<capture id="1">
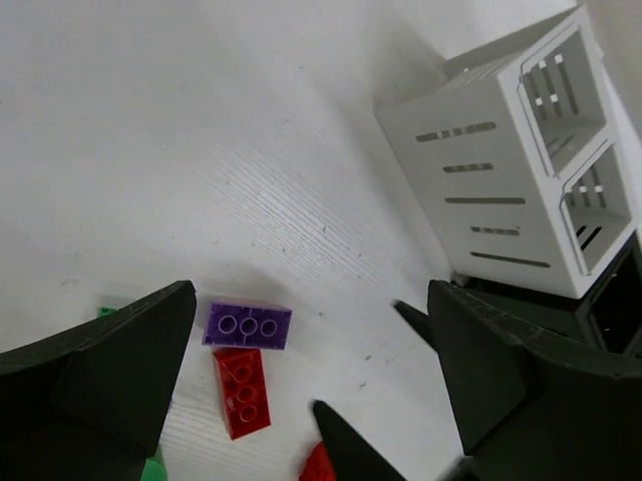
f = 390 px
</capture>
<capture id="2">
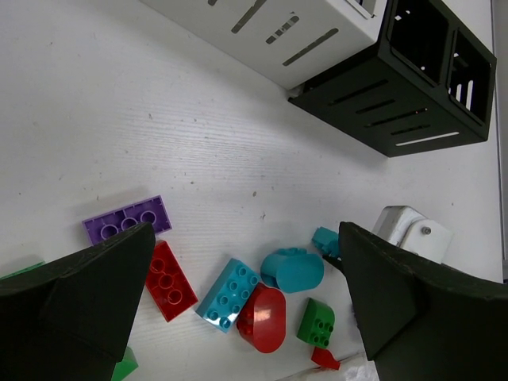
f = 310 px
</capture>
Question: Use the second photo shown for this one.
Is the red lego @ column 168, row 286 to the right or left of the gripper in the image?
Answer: Left.

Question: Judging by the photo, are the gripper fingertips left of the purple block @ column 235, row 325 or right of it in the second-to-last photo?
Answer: Right.

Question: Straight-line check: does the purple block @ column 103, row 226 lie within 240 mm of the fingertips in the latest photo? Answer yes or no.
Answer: Yes.

